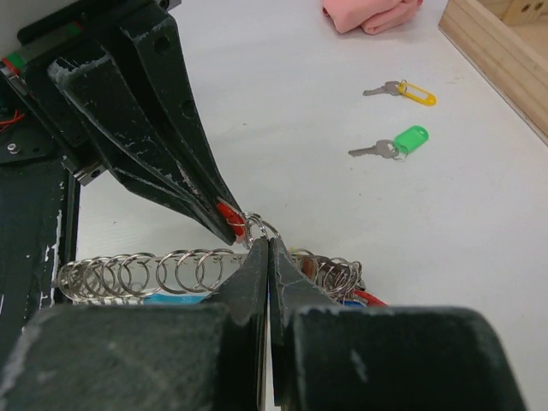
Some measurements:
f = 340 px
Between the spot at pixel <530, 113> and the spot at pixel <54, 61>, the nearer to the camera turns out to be the spot at pixel <54, 61>.
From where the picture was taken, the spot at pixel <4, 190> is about 31.8 cm away.
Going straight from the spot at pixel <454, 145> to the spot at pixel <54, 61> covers 36.7 cm.
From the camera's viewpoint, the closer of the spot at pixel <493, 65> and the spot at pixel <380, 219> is the spot at pixel <380, 219>.
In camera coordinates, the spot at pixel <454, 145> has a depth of 36.1 cm.
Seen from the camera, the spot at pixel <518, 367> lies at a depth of 24.4 cm.
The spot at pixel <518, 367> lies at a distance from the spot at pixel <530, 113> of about 28.1 cm.
